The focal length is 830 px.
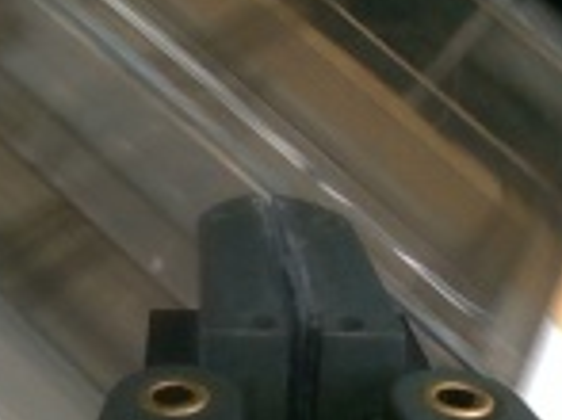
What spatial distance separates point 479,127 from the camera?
219 mm

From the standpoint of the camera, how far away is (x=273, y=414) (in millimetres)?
79

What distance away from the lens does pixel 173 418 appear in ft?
0.220

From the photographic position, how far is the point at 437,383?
2.90 inches

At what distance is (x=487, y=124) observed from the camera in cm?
21.8

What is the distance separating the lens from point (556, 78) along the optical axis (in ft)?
0.701
